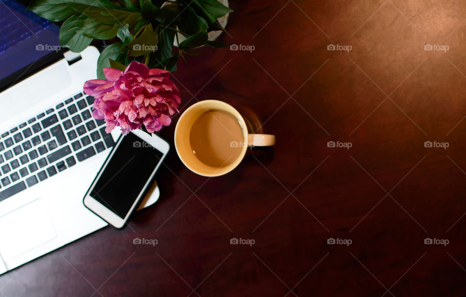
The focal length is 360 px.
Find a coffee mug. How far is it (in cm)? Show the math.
Location: (214, 137)
Endpoints: (174, 135), (274, 141)
Span in pixels = √((274 − 174)² + (141 − 135)²) = 100 px
Real span ≈ 12.9 cm
Depth = focal length × real span ÷ span in pixels = 360 × 12.9 ÷ 100 = 46.4 cm
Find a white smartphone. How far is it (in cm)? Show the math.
Location: (125, 177)
Endpoints: (100, 217), (152, 135)
Span in pixels = √((152 − 100)² + (217 − 135)²) = 97 px
Real span ≈ 13.4 cm
Depth = focal length × real span ÷ span in pixels = 360 × 13.4 ÷ 97 = 49.7 cm
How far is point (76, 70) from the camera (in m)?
0.503
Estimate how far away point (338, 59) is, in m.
0.478
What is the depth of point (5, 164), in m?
0.519
